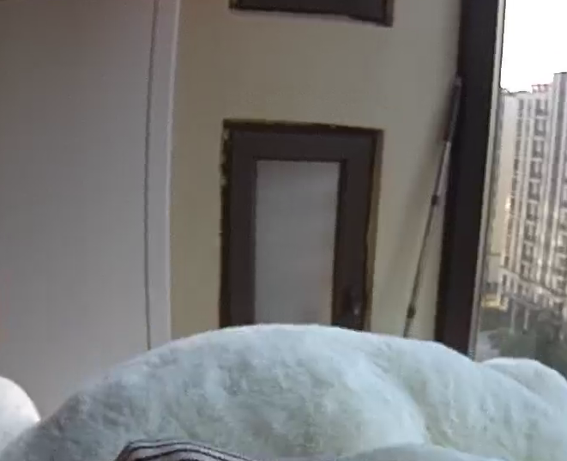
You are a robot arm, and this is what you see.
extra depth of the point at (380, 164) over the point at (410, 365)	1.36m
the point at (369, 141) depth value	1.79m
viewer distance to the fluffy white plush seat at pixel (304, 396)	0.38m
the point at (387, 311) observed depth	1.87m
